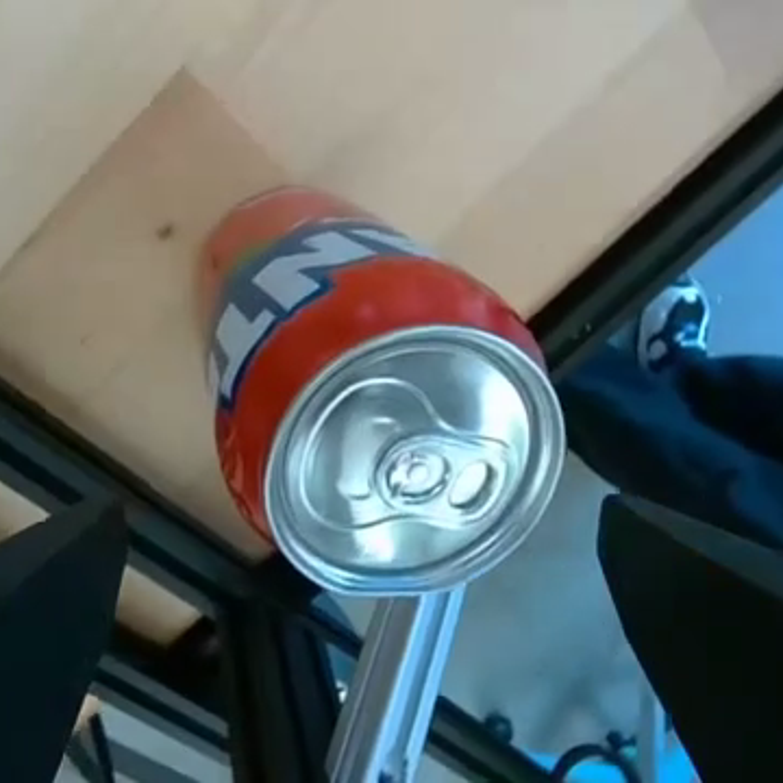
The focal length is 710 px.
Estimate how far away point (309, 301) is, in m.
0.123
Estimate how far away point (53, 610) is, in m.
0.081
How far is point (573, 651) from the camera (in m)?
1.490
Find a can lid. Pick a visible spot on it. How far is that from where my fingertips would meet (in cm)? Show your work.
Where the fingertips would meet: at (361, 521), depth ≈ 11.0 cm
Can lid: at (416, 453), depth ≈ 12.2 cm
Forward = object depth − fingertip depth = 12.2 − 11.0 = 1.2 cm
Right of the fingertips ≈ 1.1 cm
Down from the fingertips ≈ -1.0 cm
Distance = √(forward² + right² + down²) = √(1.2² + 1.1² + (-1.0)²) = 1.9 cm
